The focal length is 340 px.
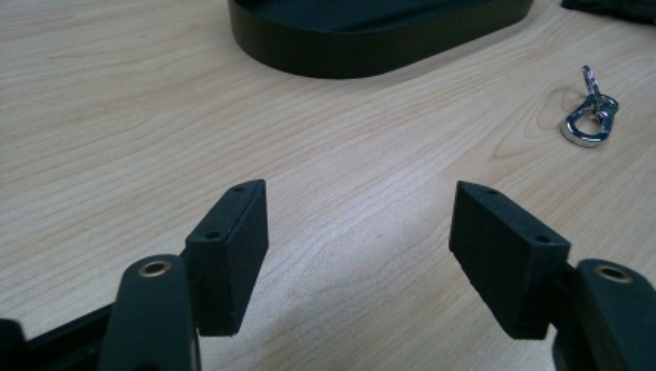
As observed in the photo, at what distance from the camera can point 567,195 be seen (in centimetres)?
16.5

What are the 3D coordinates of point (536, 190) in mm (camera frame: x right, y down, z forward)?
(103, 2, 166)

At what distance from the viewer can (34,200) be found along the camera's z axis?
14.7 centimetres

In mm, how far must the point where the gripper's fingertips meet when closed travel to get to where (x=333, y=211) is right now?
40

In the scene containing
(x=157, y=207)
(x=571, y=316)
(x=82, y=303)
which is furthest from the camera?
(x=157, y=207)

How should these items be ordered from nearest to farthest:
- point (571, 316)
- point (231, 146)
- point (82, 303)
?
point (571, 316)
point (82, 303)
point (231, 146)

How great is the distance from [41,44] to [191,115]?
0.136 metres

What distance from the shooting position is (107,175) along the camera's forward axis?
0.158 m

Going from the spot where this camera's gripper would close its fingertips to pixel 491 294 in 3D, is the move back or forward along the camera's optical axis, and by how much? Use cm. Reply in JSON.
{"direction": "back", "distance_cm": 3.3}

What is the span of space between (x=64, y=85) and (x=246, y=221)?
0.196m

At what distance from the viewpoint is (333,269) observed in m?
0.134

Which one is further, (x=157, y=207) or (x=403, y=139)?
(x=403, y=139)

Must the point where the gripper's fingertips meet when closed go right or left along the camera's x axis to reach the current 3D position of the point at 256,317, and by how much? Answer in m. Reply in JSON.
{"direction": "left", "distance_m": 0.036}

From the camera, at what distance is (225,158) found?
17.0 cm

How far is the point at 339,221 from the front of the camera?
0.149 meters

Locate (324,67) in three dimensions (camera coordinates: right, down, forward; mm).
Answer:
(-3, -75, 212)

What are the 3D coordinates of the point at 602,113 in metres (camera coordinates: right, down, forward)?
(0.163, -0.043, 0.198)

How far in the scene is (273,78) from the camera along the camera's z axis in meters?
0.216

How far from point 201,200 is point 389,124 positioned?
0.109m

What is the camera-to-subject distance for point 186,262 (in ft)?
0.227

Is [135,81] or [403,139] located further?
[135,81]

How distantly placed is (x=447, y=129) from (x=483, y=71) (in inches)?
2.97

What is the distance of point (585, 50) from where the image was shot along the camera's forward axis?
0.265 m

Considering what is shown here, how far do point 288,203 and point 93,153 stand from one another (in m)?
0.103

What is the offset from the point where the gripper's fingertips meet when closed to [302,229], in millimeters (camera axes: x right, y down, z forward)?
(-21, 11, 32)

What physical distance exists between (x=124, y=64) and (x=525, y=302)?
0.825 feet
